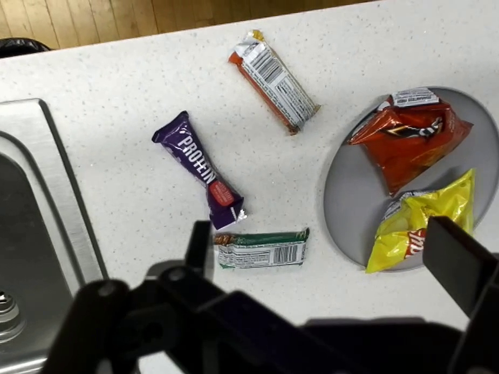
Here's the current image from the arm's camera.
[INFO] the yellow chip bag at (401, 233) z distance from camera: 52 centimetres
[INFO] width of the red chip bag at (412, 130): 10 centimetres
